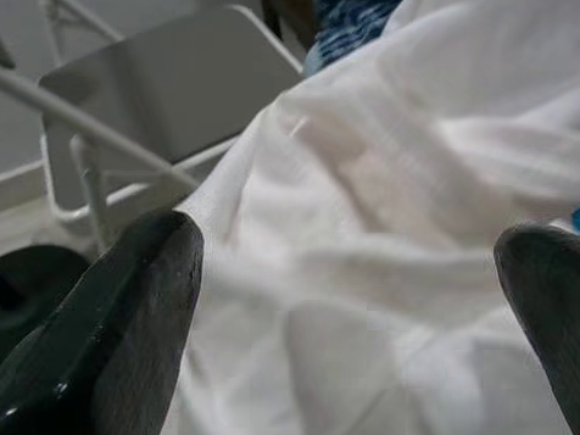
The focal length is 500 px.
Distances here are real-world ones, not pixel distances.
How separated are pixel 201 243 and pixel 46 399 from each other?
55 millimetres

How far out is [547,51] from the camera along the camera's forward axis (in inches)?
7.05

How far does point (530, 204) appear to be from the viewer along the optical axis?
167 mm

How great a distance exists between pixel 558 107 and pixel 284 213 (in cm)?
10.9

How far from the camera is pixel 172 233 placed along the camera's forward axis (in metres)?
0.09

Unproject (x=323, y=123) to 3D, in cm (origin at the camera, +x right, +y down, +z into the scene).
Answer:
(1.4, -3.7, 19.8)

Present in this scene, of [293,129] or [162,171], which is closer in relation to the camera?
[293,129]

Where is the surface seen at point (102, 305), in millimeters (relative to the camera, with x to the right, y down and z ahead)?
(-24, 12, 67)

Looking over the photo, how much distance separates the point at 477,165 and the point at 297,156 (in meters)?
0.07

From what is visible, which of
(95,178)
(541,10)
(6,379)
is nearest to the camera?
(6,379)

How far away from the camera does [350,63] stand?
0.21 metres

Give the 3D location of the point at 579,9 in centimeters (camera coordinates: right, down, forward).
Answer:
(10.7, -7.8, 17.4)

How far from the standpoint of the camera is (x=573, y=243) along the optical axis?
0.08 m

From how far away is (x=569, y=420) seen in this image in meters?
0.08

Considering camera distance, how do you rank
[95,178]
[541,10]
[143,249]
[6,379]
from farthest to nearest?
[95,178], [541,10], [143,249], [6,379]

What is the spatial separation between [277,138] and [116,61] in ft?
2.47

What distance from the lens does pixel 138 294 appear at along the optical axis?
71 millimetres

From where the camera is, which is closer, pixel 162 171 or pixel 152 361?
pixel 152 361

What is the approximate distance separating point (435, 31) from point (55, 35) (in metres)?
0.85

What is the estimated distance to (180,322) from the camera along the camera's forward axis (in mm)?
93

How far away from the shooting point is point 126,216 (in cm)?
67.8

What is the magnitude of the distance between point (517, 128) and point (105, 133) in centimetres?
47.4

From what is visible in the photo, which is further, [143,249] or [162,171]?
[162,171]
